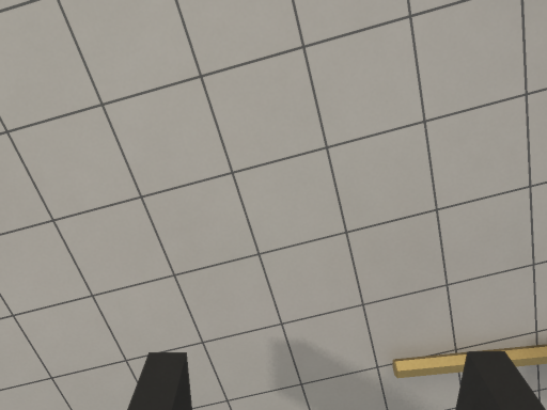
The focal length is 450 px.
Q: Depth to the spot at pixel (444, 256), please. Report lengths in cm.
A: around 10.6cm
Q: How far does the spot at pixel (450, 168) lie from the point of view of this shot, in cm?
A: around 9.7cm
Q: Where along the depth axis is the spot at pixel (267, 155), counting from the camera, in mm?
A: around 95mm
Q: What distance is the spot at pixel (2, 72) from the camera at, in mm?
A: around 87mm
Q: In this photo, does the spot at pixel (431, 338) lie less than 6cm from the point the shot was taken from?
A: no
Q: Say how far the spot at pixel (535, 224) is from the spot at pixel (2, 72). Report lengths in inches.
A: around 4.7in
